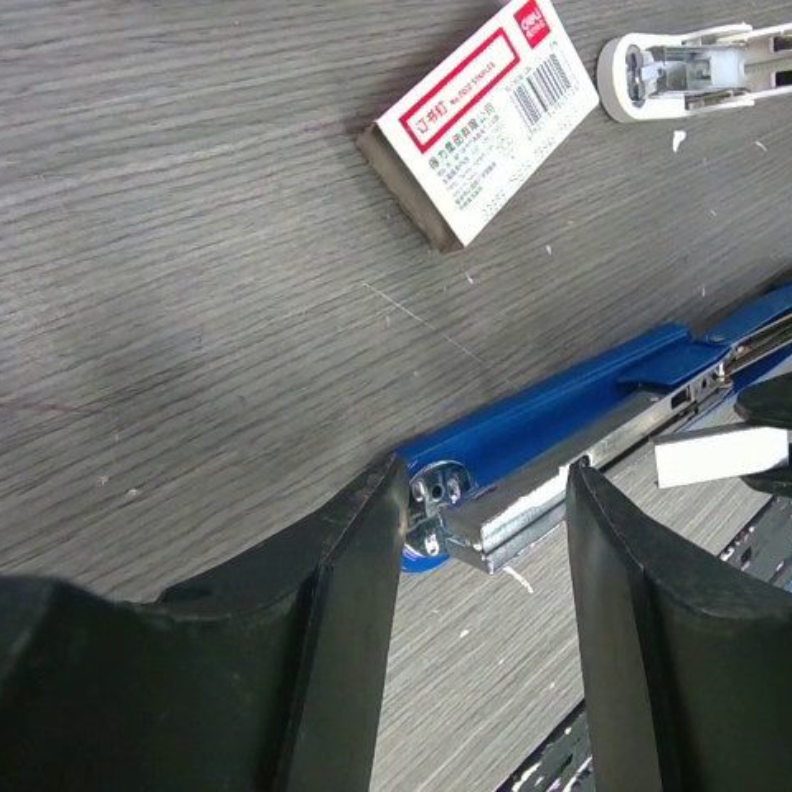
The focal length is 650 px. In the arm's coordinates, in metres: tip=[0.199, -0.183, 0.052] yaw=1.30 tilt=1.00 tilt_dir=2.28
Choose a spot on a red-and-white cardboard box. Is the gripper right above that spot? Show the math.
Red-and-white cardboard box: pixel (457, 144)
Going straight down, the gripper lands at: (388, 446)
Gap right in the picture ≈ 0.008 m
Gap up in the picture ≈ 0.079 m
Picture right, in the arm's axes = (cos(yaw), sin(yaw)) = (cos(1.30), sin(1.30)) = (0.267, 0.964)
Picture up, in the arm's axes = (-sin(yaw), cos(yaw)) = (-0.964, 0.267)
Move = gap right × picture right + gap up × picture up = 0.008 × (0.267, 0.964) + 0.079 × (-0.964, 0.267) = (-0.074, 0.029) m
Target = tip + move = (0.199, -0.183) + (-0.074, 0.029) = (0.125, -0.154) m
Distance to move = √((-0.074)² + 0.029²) = 0.079 m
Lined up (within 0.02 m)? 0.079 ≥ 0.02, so no
